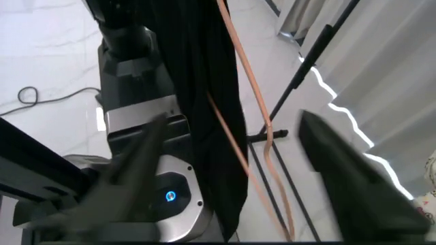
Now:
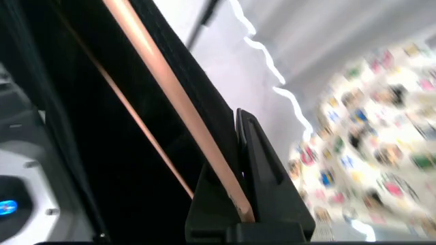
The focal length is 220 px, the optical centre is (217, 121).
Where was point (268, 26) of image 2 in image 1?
[352, 91]
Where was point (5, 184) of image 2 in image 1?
[173, 178]
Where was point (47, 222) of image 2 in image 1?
[196, 211]
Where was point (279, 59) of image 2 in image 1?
[366, 123]
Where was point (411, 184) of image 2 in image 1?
out of view
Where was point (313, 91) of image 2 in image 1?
[413, 159]
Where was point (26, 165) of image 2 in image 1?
[188, 168]
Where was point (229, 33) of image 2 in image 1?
[311, 98]
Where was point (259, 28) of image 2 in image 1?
[343, 93]
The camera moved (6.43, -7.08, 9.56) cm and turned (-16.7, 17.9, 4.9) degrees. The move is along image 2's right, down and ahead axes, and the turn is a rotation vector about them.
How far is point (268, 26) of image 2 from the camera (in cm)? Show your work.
Match in image 1: (352, 91)
Lens distortion: small
Without the rotation = (352, 91) rotated by (16.7, -17.9, -4.9) degrees = (272, 21)
Disparity in y = 21 − 26 = -5 px, too small to triangulate
Estimated depth ≈ 150.0 cm
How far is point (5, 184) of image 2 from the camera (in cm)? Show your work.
Match in image 1: (173, 178)
Lens distortion: too large to triangulate
Estimated depth ≈ 24.9 cm
